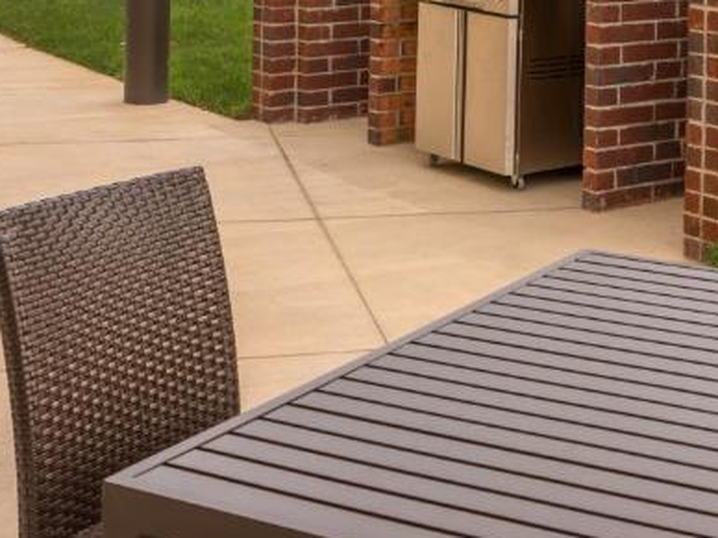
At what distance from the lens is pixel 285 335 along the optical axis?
6.36m

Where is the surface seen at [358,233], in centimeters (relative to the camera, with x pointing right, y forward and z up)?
(0, 791, 15)

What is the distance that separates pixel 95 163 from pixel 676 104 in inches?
118

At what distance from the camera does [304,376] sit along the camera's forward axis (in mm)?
5860

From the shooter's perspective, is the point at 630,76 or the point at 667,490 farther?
the point at 630,76

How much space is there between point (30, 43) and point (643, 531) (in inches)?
497

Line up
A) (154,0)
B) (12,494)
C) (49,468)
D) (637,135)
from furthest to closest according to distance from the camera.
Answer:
(154,0), (637,135), (12,494), (49,468)

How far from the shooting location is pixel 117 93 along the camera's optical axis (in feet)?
38.6

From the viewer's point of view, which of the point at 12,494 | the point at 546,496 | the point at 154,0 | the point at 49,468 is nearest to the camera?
the point at 546,496

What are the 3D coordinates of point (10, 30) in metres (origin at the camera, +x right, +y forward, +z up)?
(-2.90, 15.11, 1.98)

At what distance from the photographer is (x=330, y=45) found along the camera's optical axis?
34.2 feet

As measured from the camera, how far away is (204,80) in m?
12.0

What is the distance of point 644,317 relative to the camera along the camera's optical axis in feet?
11.0

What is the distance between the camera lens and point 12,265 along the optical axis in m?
3.07

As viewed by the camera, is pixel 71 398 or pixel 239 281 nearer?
pixel 71 398

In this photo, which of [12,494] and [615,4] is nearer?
[12,494]

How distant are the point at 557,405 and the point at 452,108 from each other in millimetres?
6179

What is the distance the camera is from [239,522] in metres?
2.36

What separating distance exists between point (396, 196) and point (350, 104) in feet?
6.95

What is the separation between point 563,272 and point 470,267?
143 inches

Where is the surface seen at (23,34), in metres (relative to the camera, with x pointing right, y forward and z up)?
(-2.74, 14.83, 1.92)

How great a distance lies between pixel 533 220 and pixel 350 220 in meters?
0.82

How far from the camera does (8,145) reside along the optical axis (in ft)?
32.7
